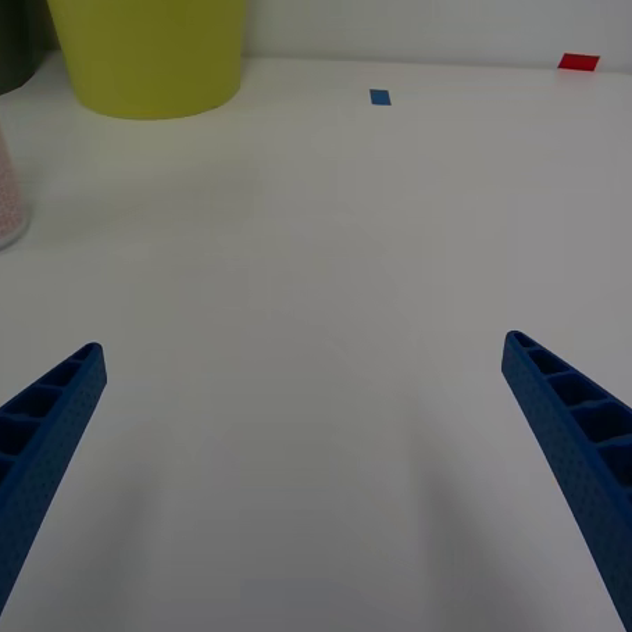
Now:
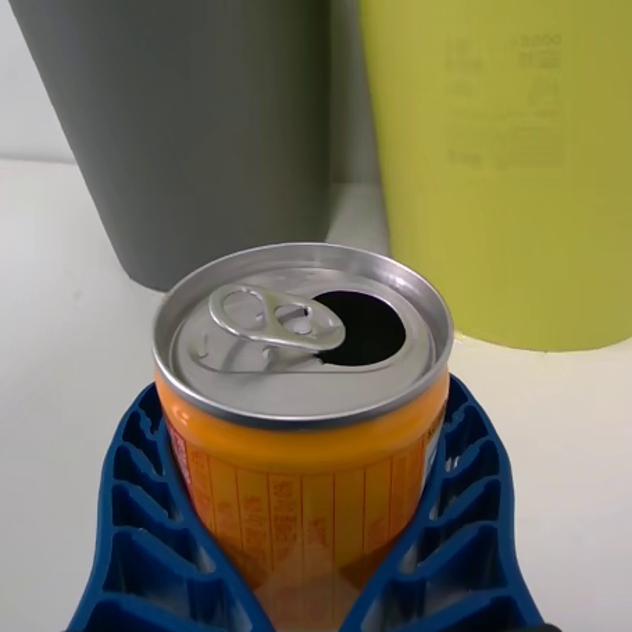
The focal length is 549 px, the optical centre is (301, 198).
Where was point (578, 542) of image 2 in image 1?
[136, 178]
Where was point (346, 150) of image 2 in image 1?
[47, 24]
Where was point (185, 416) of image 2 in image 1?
out of view
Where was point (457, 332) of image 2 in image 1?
[104, 116]
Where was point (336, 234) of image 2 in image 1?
[36, 77]
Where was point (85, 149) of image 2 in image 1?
out of view
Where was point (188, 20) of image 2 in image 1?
out of view
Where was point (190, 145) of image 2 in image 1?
out of view
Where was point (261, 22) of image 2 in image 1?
out of view
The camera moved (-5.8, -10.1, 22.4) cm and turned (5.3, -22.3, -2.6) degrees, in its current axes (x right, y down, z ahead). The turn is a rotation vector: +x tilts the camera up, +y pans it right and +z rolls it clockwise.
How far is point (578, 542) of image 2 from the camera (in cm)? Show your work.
In image 1: (136, 178)
Lens distortion: too large to triangulate
Depth by eye ~ 19.2 cm
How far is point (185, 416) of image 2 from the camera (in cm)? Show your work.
In image 1: out of view, so can't triangulate
Depth by eye ~ 8.9 cm
